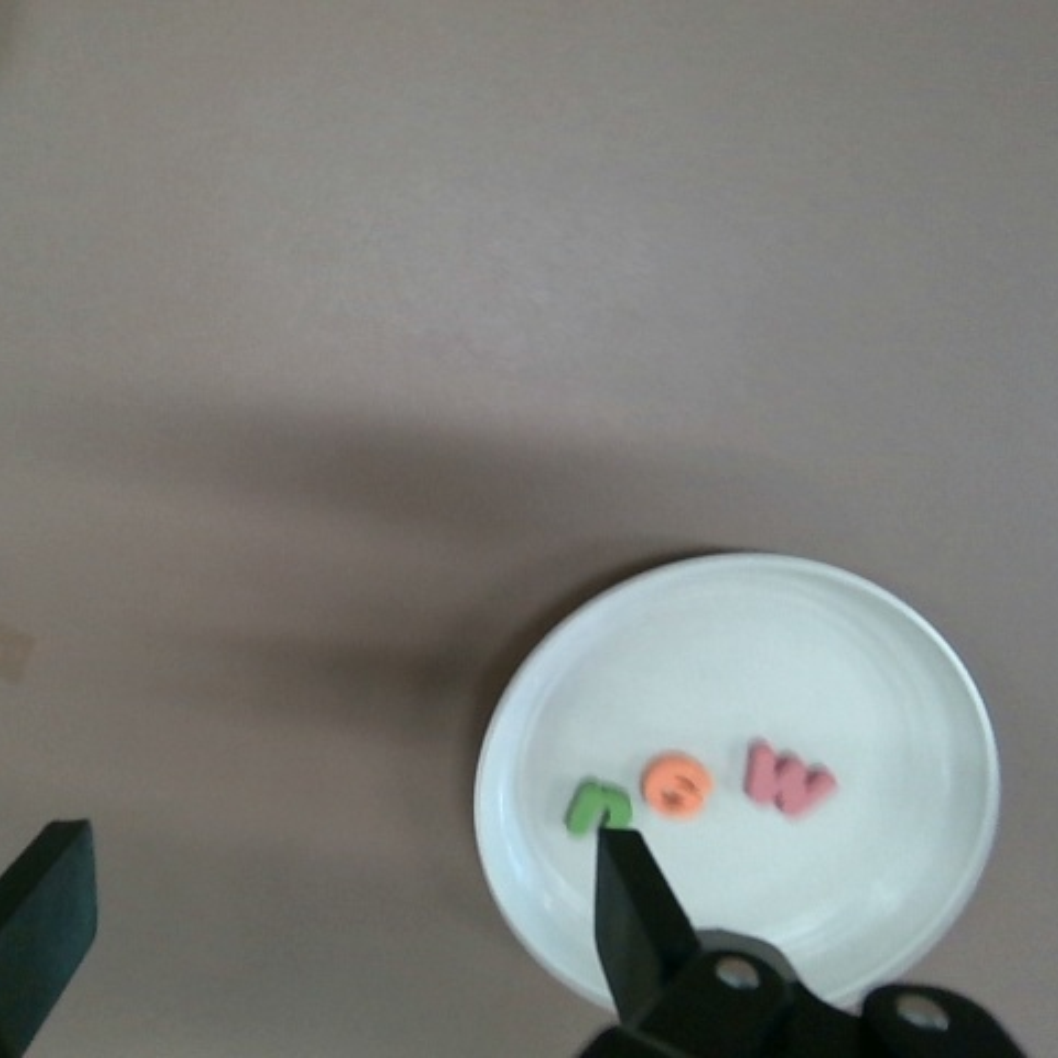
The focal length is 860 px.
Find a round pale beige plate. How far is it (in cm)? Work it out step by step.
Pixel: (739, 776)
Endpoints: (472, 783), (999, 783)
Size in pixels = 999 − 472 = 527 px
Physical size ≈ 19.7 cm
Depth = focal length × physical size / size in pixels = 860 × 19.7 / 527 = 32.1 cm
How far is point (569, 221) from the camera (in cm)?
31.2
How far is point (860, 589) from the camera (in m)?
0.304
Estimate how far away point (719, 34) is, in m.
0.296
